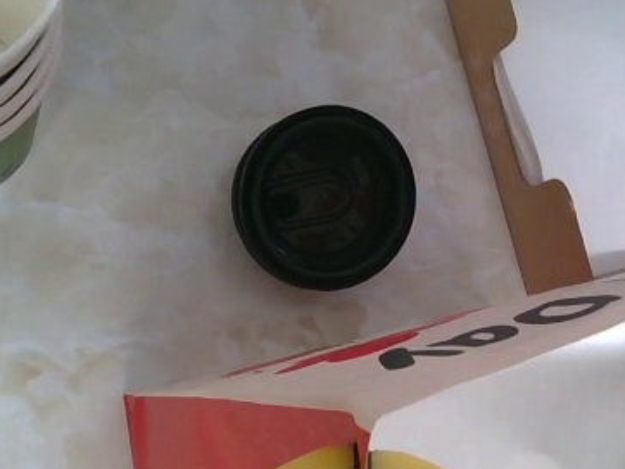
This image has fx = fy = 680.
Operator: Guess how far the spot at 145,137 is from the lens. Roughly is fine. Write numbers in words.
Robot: thirty-four centimetres
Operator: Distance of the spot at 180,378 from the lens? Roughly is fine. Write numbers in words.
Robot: thirty-three centimetres
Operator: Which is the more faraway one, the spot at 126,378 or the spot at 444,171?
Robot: the spot at 444,171
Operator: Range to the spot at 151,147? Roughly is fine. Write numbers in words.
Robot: thirty-four centimetres
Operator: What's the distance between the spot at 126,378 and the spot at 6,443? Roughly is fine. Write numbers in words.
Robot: six centimetres
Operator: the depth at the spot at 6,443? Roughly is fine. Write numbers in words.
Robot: thirty centimetres
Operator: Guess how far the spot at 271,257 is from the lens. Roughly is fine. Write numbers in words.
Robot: thirty-two centimetres
